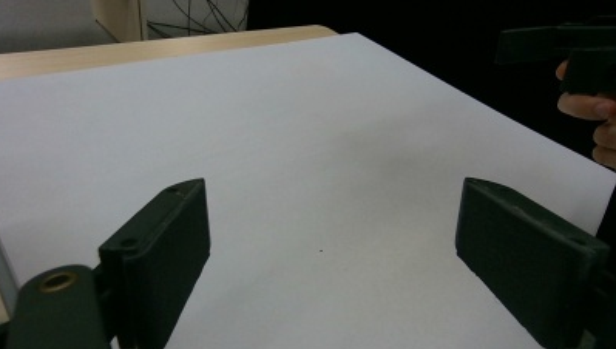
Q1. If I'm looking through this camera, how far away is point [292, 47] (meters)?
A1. 0.568 m

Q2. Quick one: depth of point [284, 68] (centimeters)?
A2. 50.1 cm

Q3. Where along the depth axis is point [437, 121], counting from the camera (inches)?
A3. 19.2 in

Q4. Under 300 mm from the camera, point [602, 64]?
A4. Yes

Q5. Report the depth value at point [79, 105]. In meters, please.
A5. 0.332 m

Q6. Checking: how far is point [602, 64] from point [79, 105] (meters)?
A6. 0.415 m

